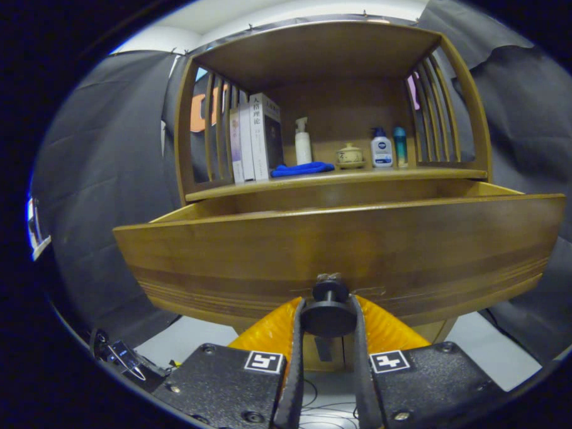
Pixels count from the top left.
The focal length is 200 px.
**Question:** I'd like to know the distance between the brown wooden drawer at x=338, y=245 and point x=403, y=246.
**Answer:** 50 millimeters

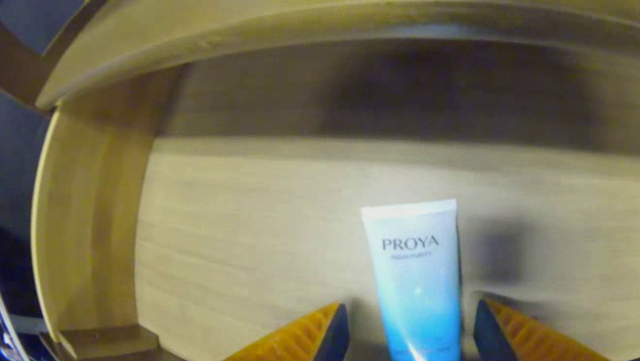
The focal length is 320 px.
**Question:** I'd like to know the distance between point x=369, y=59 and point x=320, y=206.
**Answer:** 118 millimeters

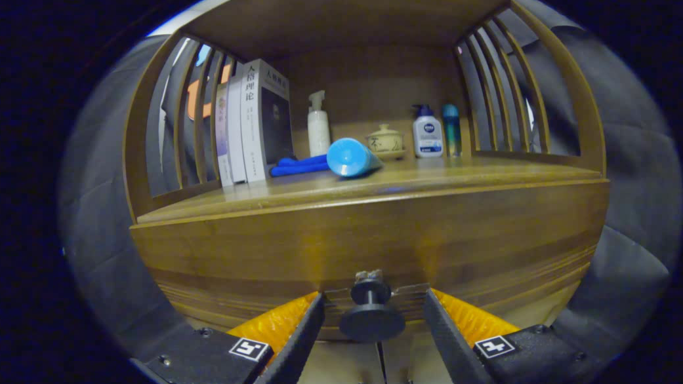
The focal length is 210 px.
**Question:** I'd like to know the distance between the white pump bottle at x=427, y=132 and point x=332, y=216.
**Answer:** 370 millimeters

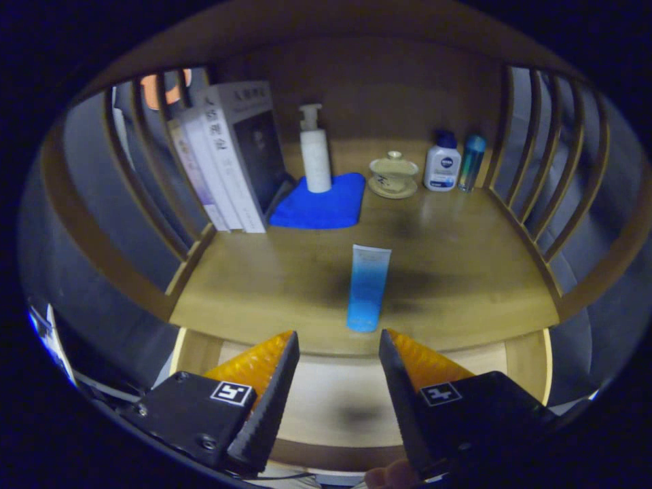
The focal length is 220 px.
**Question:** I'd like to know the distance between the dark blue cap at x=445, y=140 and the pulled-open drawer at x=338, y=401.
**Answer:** 505 millimeters

